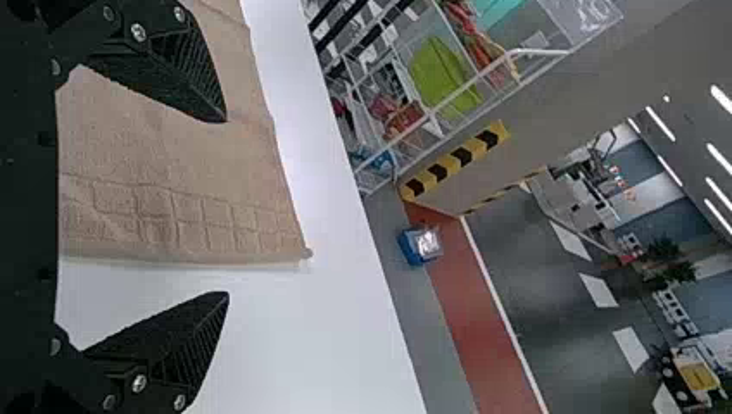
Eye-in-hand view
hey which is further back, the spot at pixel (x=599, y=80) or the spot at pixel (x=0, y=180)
The spot at pixel (x=599, y=80) is more distant.
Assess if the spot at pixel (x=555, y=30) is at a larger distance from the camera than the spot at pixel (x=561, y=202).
No
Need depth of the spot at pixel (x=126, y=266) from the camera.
Looks like 1 foot.
